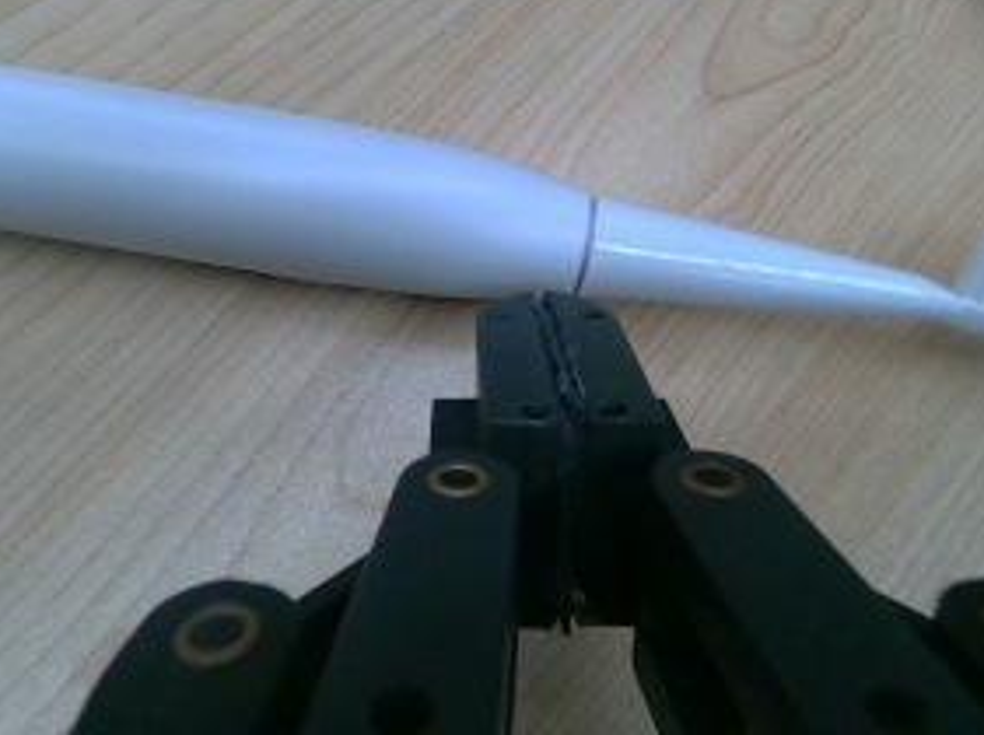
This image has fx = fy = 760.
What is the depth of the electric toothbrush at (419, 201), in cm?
11.9
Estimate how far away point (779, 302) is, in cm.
12.1
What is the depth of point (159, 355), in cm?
12.0
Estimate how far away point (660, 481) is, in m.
0.071
